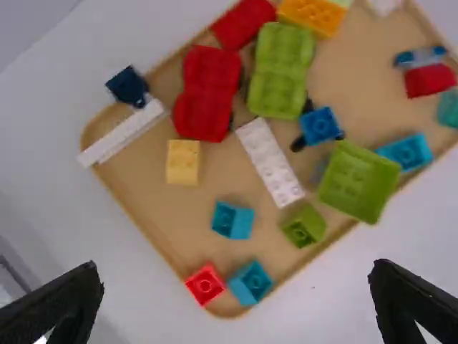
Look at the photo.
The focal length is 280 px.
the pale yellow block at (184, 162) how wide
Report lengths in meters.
roughly 0.036 meters
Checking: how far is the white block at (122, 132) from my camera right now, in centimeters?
roughly 26.6 centimeters
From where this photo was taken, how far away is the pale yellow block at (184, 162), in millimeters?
roughly 288 millimeters
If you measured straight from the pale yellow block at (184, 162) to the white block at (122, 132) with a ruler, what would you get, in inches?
roughly 2.6 inches
